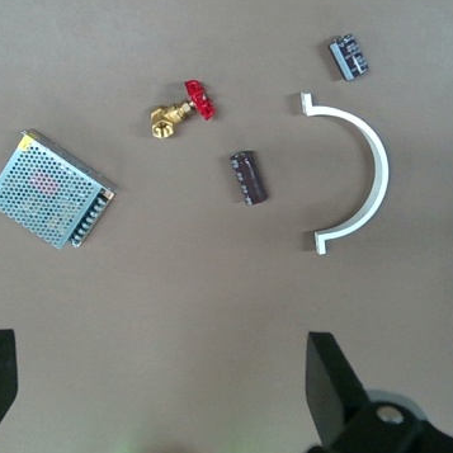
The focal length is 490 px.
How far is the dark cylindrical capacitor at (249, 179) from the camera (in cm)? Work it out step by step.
Physical size ≈ 6.7 cm
Edges: (240, 151), (257, 203)
Size in pixels = √((257 - 240)² + (203 - 151)²) = 55 px
Depth = focal length · physical size / size in pixels = 490 · 6.7 / 55 = 59.7 cm
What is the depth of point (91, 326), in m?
0.66
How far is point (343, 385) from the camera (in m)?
0.12
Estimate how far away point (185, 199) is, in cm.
62.6
